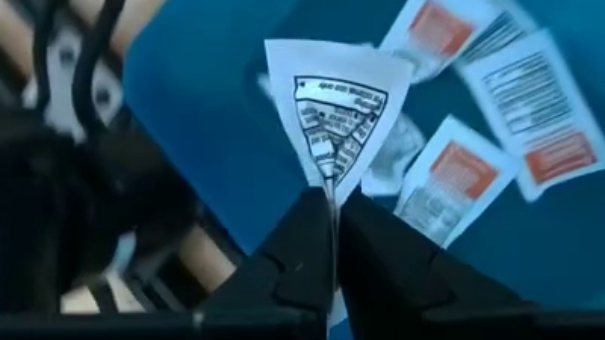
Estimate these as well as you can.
Q1. Looking at this photo, what's the depth of the white packet near (521, 82), in cm? A rough figure will do.
A1. 18 centimetres

Q2. I'd like the real length of the white packet near (521, 82), please. In cm, please. A rough figure will do.
A2. 5 centimetres

